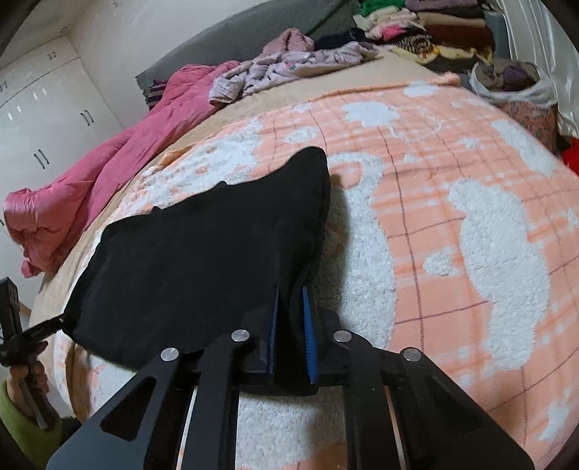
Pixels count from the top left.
Input: Distance of the black garment seen at (203, 251) from the lens in cm?
Output: Around 22.0 cm.
Input: Would you say point (330, 255) is behind point (235, 197), depth-wise, from the camera's view?
Output: no
Input: Could you estimate how far the crumpled lilac garment seen at (292, 65) is from the camera in cm?
Output: Close to 68.6 cm.
Input: Does the camera see the blanket seen at (459, 213) at a greater distance than point (126, 76)?
Output: no
Input: For point (322, 284) and point (211, 195), which is farther from the camera?
Output: Point (211, 195), by depth.
Input: What is the true 3D distance from the crumpled lilac garment seen at (292, 65) to the blanket seen at (459, 213) in cm?
Output: About 82.4 cm apart.
